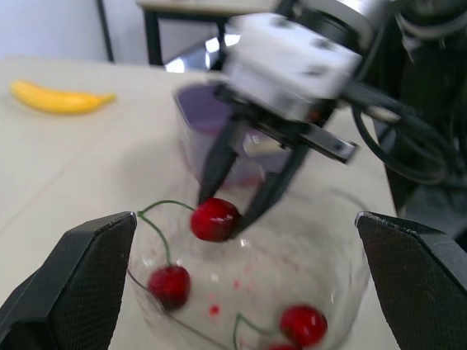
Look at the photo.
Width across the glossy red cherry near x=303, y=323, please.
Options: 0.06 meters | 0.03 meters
0.03 meters

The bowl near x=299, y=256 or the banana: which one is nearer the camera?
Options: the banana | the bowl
the bowl

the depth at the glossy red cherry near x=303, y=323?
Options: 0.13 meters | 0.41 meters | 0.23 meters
0.23 meters

